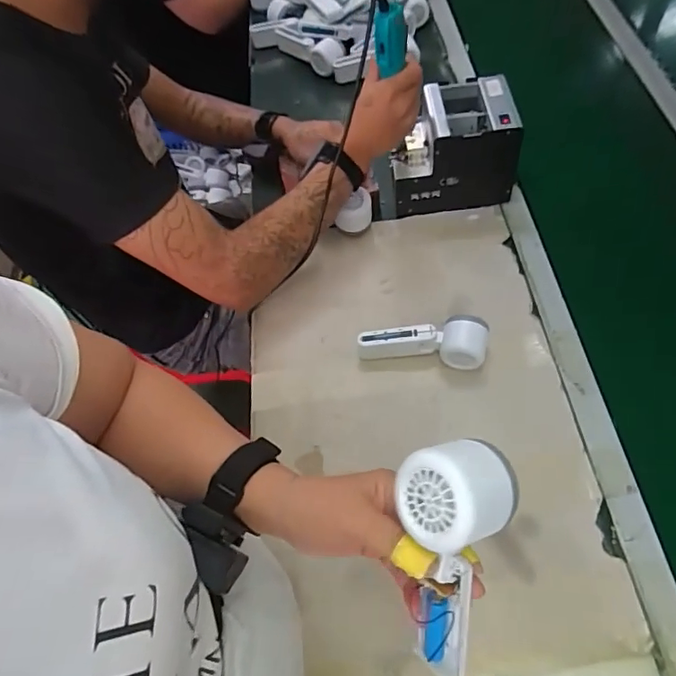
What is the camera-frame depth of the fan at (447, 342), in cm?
67.3
